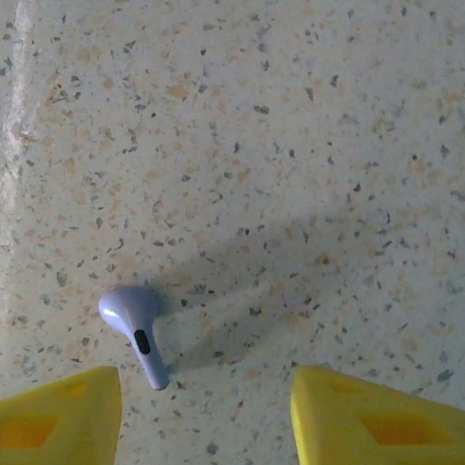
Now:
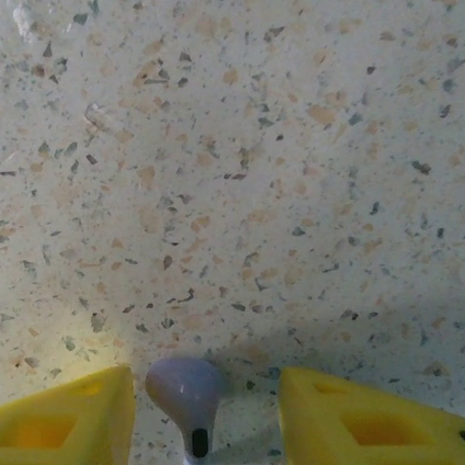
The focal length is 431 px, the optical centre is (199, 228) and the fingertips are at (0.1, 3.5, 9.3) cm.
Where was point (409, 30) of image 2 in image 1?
[222, 18]
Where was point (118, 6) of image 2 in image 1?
[23, 57]
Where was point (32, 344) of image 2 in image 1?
[20, 306]
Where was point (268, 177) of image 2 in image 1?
[152, 144]
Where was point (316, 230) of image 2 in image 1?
[198, 174]
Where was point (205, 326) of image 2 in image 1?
[138, 264]
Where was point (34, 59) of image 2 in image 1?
out of view
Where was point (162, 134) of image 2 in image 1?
[73, 133]
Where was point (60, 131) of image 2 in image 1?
[5, 149]
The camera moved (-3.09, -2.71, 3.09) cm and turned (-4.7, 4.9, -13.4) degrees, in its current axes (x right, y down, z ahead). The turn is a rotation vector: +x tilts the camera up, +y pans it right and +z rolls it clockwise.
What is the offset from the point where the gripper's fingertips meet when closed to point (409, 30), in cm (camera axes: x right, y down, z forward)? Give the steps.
Match in image 1: (222, 18)
Lens distortion: small
With the camera's turn undone = (222, 18) rotated by (4.7, -4.9, 13.4) degrees = (240, -19)
Shift in x = 240 - 409 = -169 px
Pixels from centre = 240 - 199 = 41 px
Depth = (focal length * move right - pixels from centre * move ahead) / shift = (431 * (-3.09) - 41 * 3.09) / (-169) = (-1331.79 - 126.69) / (-169) = -1458.48 / (-169) = 8.6 cm
Right of the camera = (x - centre x) * depth / focal length = (409 - 199) * 8.6 / 431 = 4.2 cm
Down from the camera = (y - centre y) * depth / focal length = (30 - 228) * 8.6 / 431 = -4.0 cm
Offset = (right, down, depth) - fingertips = (4.2, -4.0, 8.6) - (0.1, 3.5, 9.3) = (4.1, -7.5, -0.7) cm
Between the fingers? no
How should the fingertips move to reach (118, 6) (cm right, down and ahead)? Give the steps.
Match in image 1: (23, 57)
Lens distortion: small
With the camera's turn undone = (23, 57) rotated by (4.7, -4.9, 13.4) degrees = (23, -37)
Shift in x = 23 - 118 = -95 px
Pixels from centre = 23 - 199 = -176 px
Depth = (focal length * move right - pixels from centre * move ahead) / shift = (431 * (-3.09) - (-176) * 3.09) / (-95) = (-1331.79 - (-543.84)) / (-95) = -787.95 / (-95) = 8.3 cm
Right of the camera = (x - centre x) * depth / focal length = (118 - 199) * 8.3 / 431 = -1.6 cm
Down from the camera = (y - centre y) * depth / focal length = (6 - 228) * 8.3 / 431 = -4.3 cm
Offset = (right, down, depth) - fingertips = (-1.6, -4.3, 8.3) - (0.1, 3.5, 9.3) = (-1.7, -7.8, -1.0) cm
Between the fingers? no
